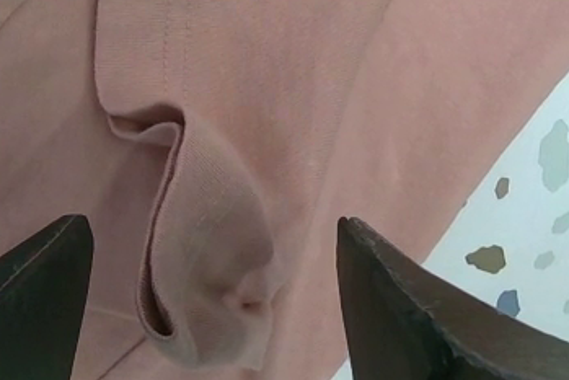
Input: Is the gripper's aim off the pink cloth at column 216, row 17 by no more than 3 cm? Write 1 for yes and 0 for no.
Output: 1
